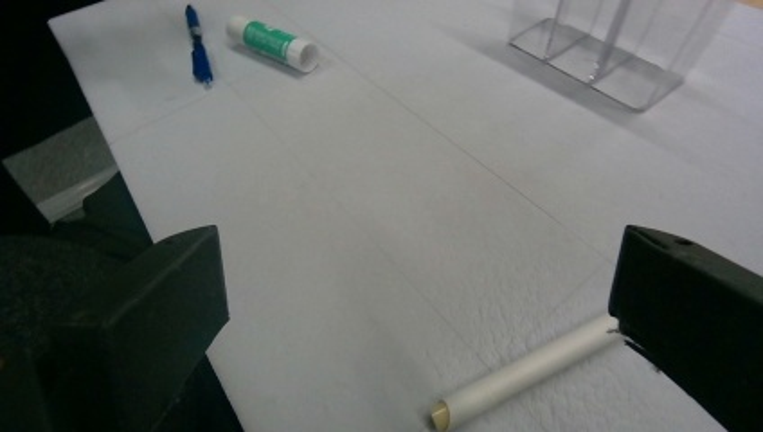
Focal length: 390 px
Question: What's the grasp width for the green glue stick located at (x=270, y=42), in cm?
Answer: 2.4 cm

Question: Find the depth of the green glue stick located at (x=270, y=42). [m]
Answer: 0.332 m

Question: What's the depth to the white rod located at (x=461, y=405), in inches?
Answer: 6.7 in

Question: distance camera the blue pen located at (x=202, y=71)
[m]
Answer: 0.338 m

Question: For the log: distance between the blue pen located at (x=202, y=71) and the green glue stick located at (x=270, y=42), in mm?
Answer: 65 mm

